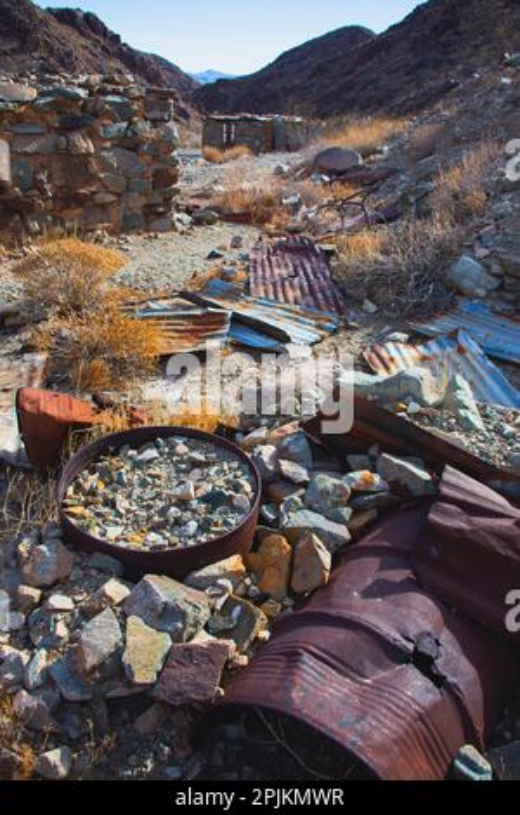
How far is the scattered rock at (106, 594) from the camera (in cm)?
251.4
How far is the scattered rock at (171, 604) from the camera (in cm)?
245.9
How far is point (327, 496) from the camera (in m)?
3.041
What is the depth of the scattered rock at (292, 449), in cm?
334.6
